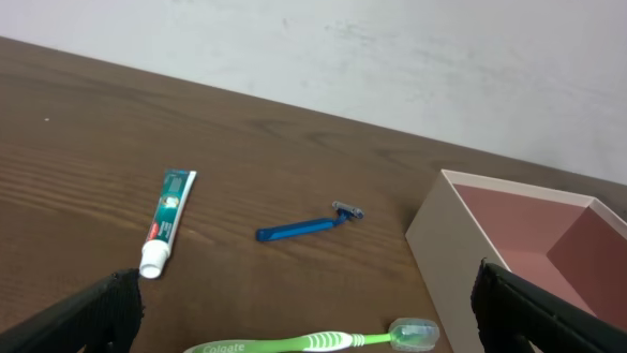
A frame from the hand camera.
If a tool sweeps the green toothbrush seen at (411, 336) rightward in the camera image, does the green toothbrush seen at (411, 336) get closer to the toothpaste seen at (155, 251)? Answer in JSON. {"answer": "no"}
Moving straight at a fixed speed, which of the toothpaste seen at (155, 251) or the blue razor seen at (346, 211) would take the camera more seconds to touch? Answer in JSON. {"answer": "the blue razor"}
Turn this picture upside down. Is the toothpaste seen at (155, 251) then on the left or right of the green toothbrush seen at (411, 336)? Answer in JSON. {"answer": "right"}
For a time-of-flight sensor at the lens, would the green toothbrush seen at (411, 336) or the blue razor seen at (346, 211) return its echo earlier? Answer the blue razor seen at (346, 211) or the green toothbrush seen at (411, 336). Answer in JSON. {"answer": "the green toothbrush"}
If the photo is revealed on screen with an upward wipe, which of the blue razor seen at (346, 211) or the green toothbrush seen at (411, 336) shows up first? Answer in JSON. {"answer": "the green toothbrush"}
